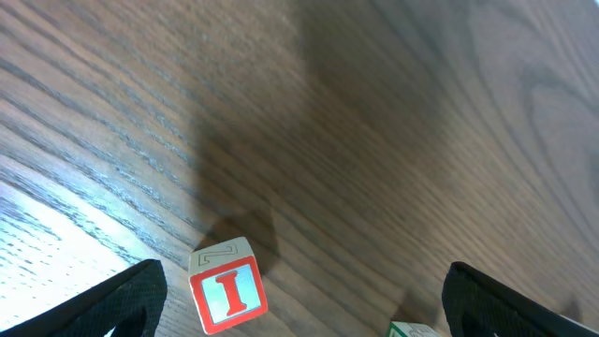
From the fingertips, how far forward (along the gripper axis) is the block near 226,281 (millimetres)? No need to be exact. Format: JSON
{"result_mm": 29}
Sideways and up-down adjustment to point the claw at the block near 226,281 (millimetres)? No need to be exact. Format: JSON Use signs: + is left and up.
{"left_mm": 33, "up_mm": -33}
